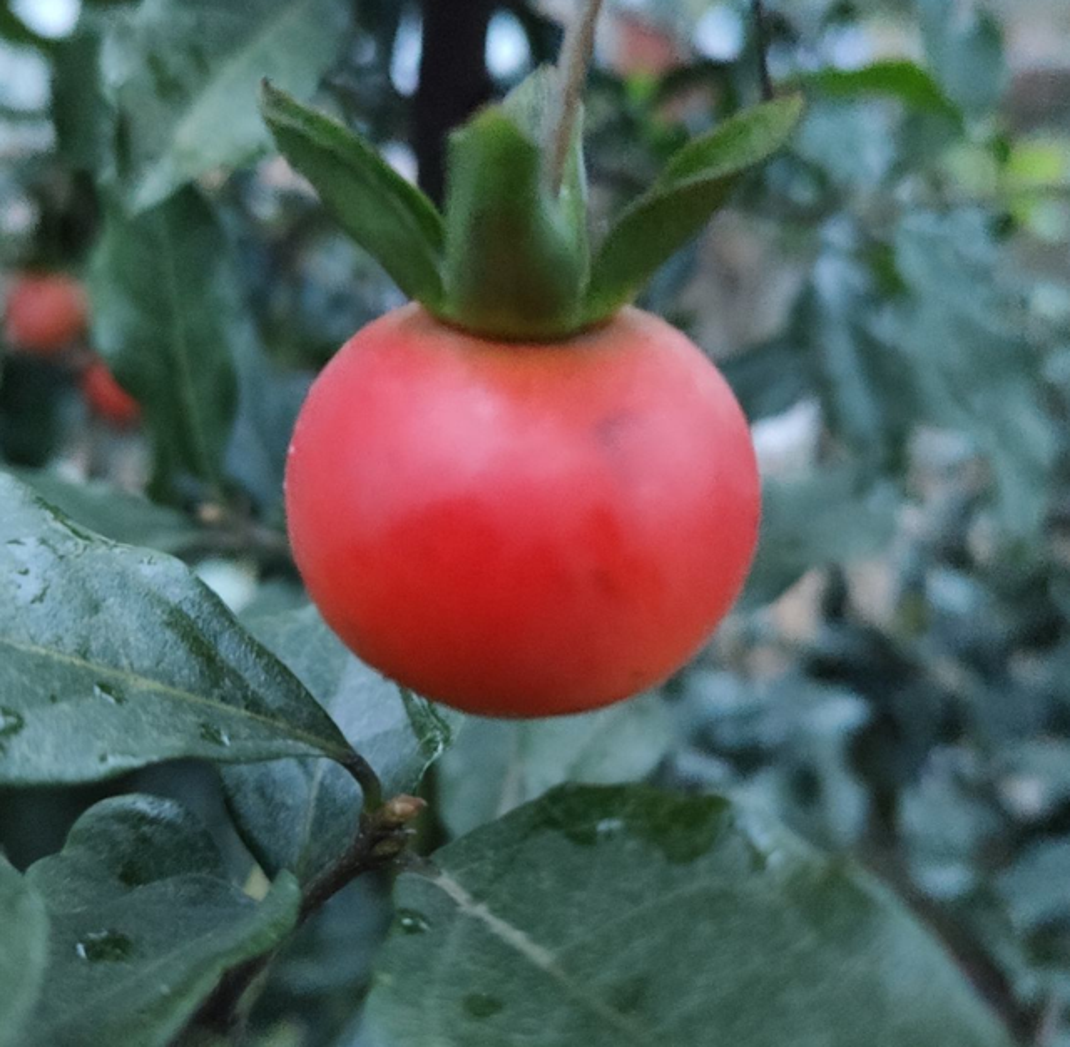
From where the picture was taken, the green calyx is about 75mm away.
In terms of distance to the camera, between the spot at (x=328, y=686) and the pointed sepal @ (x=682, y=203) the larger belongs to the spot at (x=328, y=686).
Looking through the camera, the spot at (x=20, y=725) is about 79mm away.
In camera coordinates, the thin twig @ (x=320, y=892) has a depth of 90mm.
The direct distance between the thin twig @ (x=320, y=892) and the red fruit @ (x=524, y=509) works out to 28mm.
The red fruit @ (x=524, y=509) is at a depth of 74mm.
